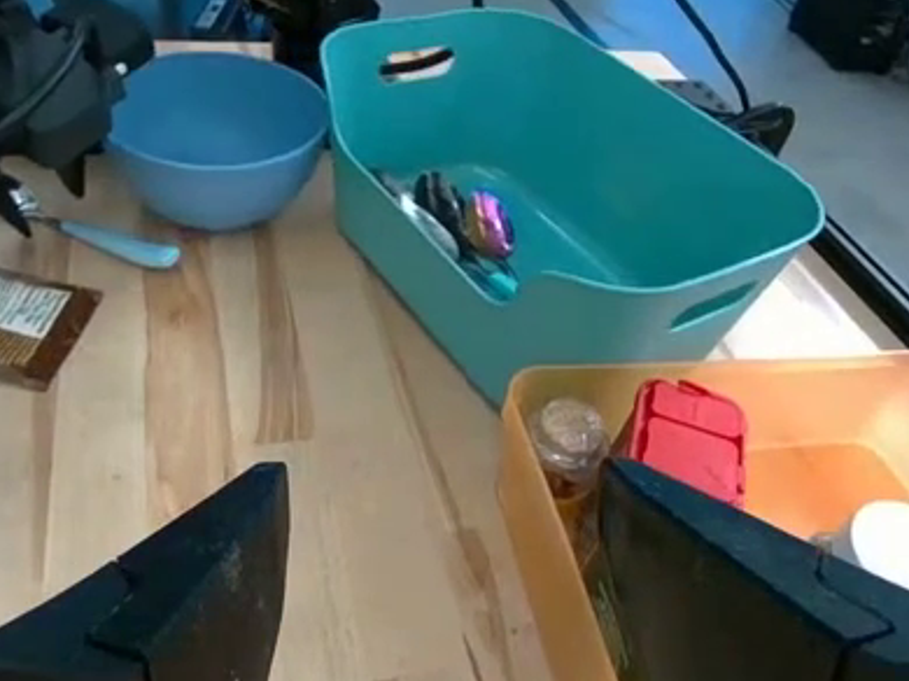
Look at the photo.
> relative to the orange bin located at (875, 427), is the brown packet located at (1, 318) down or up in the photo
Up.
> In terms of the image's left and right, which way does the orange bin located at (875, 427) go to reach the brown packet located at (1, 318)?
Left.
> With a forward move of 13 centimeters, do the fingertips end up beyond where they'd be level with the orange bin located at (875, 427)? True or false?
False.
> Will moving the gripper forward by 40 centimeters overshoot the brown packet located at (1, 318) at the fingertips? True or false?
True.
